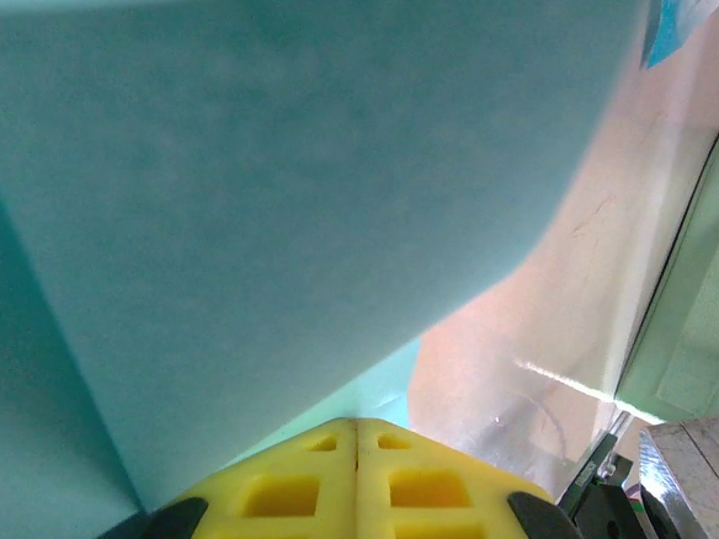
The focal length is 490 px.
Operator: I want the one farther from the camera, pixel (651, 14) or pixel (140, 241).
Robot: pixel (651, 14)
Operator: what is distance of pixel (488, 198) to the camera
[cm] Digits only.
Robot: 10.9
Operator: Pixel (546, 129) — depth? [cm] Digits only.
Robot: 12.1
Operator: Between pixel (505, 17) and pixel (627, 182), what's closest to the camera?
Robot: pixel (505, 17)
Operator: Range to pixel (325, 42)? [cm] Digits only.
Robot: 6.0
